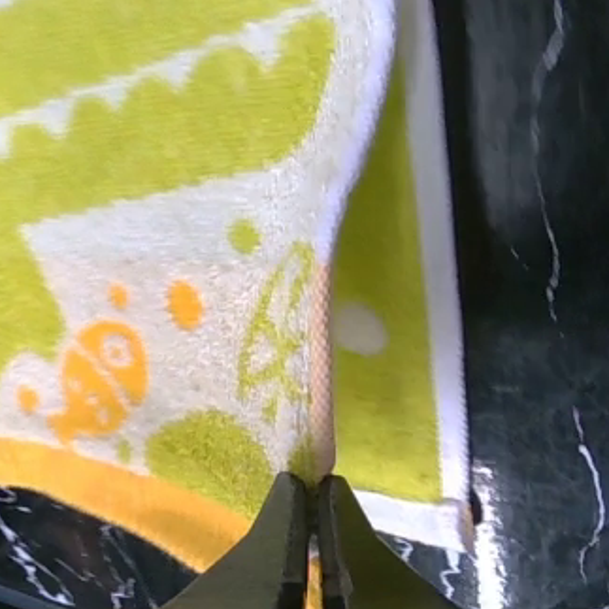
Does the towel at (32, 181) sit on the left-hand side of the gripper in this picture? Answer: yes
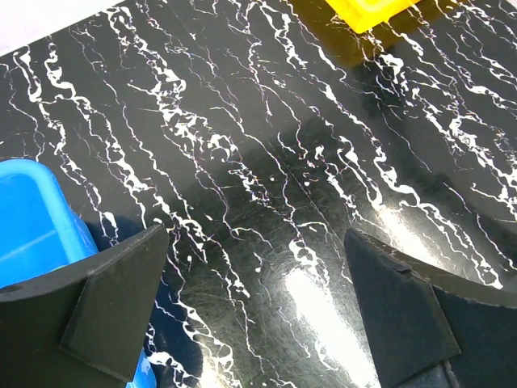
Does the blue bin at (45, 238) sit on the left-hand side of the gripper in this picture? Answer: yes
